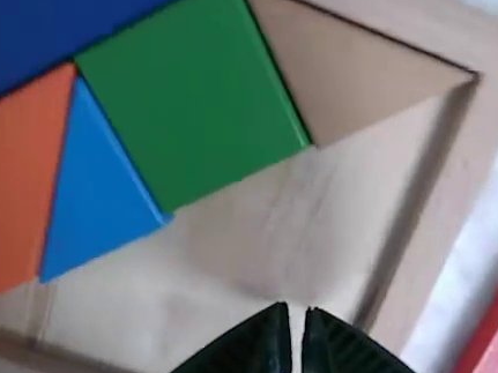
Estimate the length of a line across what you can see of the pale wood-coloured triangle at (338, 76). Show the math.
True size ≈ 2.5 cm
Edge pixels: (313, 137), (359, 27)
Size in the image = √((359 - 313)² + (137 - 27)²) = 119 px
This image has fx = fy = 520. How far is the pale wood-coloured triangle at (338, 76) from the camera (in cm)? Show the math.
Depth = focal length × true size / size in the image = 520 × 2.5 / 119 = 10.9 cm
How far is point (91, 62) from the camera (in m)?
0.109
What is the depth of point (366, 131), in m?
0.119
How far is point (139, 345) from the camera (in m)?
0.139
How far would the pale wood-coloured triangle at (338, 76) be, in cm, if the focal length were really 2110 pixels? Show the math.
Depth = focal length × true size / size in the image = 2110 × 2.5 / 119 = 44.3 cm
